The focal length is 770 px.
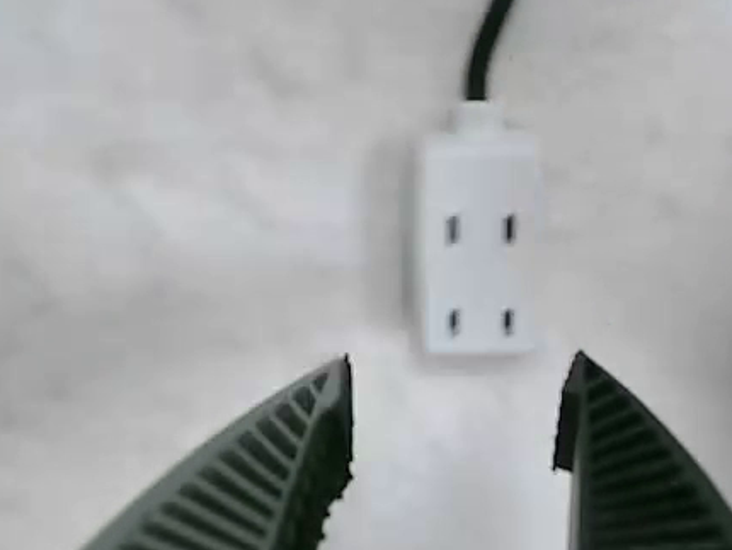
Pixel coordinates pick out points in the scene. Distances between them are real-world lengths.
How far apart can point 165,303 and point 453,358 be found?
0.241 ft

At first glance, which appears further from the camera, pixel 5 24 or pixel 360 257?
pixel 360 257

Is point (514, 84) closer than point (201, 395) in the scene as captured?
Yes

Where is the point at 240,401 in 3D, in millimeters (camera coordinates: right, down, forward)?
(-33, 33, 206)

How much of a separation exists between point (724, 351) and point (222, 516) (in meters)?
0.148

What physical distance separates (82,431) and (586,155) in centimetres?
14.9

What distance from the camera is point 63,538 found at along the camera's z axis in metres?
0.230

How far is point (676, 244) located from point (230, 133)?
0.107m

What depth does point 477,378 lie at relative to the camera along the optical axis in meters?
0.201

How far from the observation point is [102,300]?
0.193m

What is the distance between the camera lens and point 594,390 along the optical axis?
11.5cm

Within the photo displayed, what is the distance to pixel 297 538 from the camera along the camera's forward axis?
9.7 cm

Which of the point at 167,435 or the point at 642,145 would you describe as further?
the point at 167,435

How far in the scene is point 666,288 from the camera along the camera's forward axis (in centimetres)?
18.8

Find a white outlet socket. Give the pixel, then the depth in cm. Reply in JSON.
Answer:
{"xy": [475, 252], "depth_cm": 18.4}

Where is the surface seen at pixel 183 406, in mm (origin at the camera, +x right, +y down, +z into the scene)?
(-48, 34, 208)

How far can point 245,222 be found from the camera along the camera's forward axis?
18.2 centimetres

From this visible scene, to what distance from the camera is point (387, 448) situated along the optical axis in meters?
0.212
